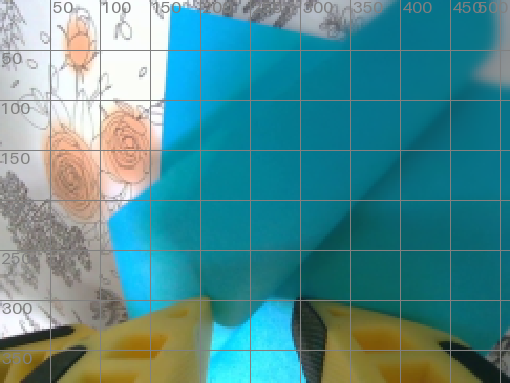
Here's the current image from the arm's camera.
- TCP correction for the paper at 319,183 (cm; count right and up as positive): 1, 4
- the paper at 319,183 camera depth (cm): 7
